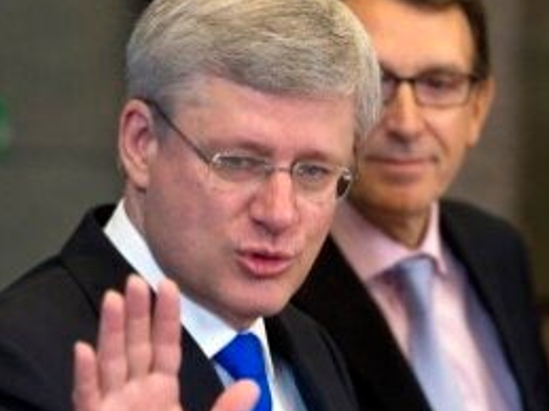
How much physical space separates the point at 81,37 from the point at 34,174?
287 millimetres

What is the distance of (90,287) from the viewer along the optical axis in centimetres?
519

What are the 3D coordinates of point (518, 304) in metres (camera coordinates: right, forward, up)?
(0.30, 6.95, -0.12)

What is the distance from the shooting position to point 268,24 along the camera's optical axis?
16.7ft

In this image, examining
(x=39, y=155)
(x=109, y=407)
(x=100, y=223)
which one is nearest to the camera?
(x=109, y=407)

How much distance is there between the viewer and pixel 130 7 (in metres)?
10.2

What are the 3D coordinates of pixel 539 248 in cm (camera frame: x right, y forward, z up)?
(69, 1460, -11)

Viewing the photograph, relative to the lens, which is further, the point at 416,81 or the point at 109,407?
the point at 416,81

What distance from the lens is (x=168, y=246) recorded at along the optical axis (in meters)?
5.23

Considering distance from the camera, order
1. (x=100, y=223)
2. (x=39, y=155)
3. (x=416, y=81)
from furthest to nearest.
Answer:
(x=39, y=155)
(x=416, y=81)
(x=100, y=223)

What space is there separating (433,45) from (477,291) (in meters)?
0.32

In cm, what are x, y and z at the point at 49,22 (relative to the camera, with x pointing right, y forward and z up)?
(-41, 1018, 33)

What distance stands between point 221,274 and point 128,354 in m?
0.65

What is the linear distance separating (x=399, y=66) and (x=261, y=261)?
157 centimetres

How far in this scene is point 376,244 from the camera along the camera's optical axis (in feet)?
22.1

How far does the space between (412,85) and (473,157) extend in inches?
168

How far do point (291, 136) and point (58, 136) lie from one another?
16.9ft

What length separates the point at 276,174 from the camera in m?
5.14

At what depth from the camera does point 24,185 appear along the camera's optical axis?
10150mm

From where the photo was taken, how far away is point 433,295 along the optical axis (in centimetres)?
681

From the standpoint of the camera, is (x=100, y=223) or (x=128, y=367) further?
(x=100, y=223)

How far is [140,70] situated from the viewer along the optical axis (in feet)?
17.1

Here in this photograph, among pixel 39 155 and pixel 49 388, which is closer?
pixel 49 388
